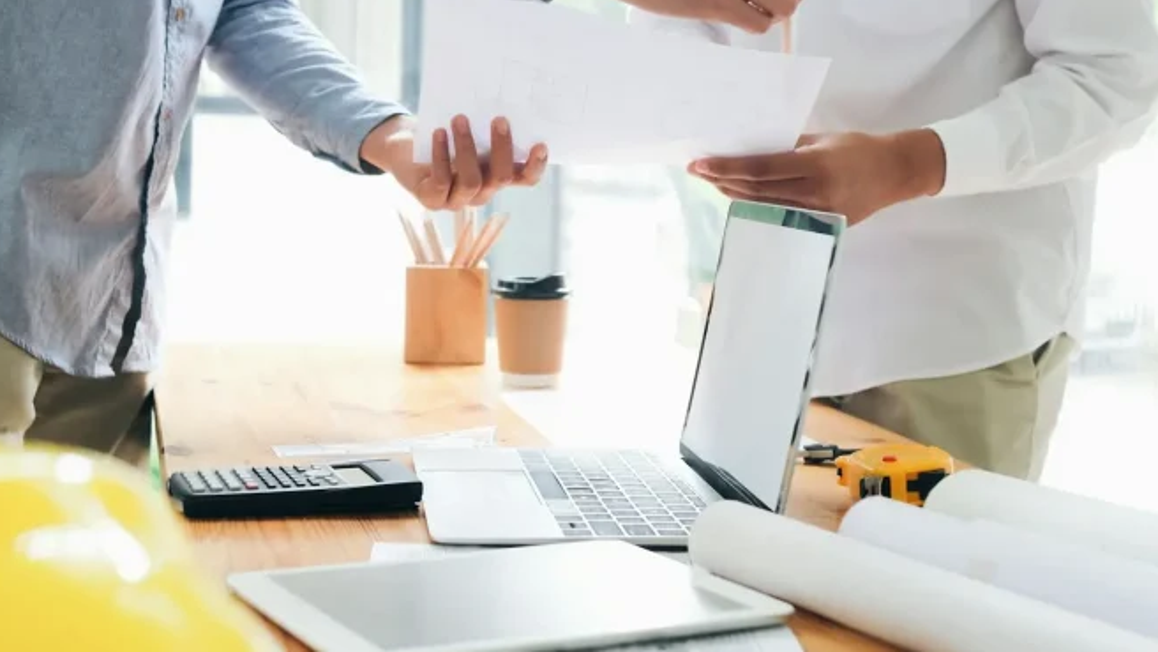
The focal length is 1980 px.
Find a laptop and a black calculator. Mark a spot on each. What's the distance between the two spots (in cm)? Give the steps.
Laptop: pixel (714, 424), depth ≈ 148.9 cm
Black calculator: pixel (297, 490), depth ≈ 139.1 cm
Gap across the image ≈ 31.2 cm
Depth gap = 148.9 − 139.1 = 9.8 cm
Distance = √(gap across the image² + depth gap²) = √(31.2² + 9.8²) = 32.7 cm
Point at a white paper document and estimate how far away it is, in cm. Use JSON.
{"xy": [606, 85], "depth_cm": 150.7}
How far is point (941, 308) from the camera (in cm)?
178.1
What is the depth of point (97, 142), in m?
1.607
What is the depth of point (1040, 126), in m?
1.666
